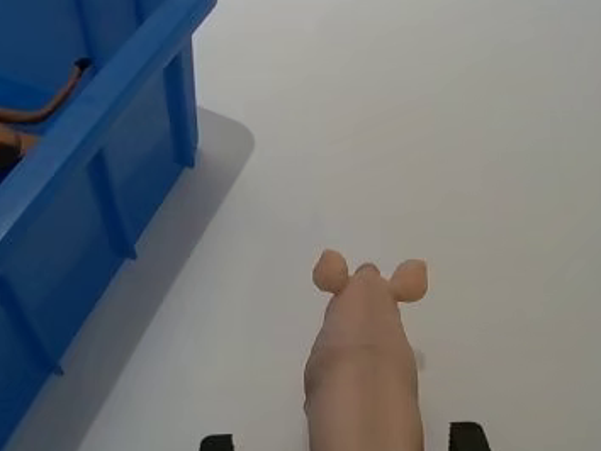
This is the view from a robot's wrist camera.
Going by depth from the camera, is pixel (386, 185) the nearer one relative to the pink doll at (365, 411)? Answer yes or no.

No

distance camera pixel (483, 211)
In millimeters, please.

Pixel (483, 211) sits about 261 millimeters away.

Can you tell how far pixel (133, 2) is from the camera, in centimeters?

That's 23.3 centimeters.

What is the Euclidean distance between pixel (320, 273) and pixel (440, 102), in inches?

About 5.6 inches, straight-line.

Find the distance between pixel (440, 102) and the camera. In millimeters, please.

Somewhere near 300 millimeters.

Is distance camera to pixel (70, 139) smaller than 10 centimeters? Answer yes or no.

No

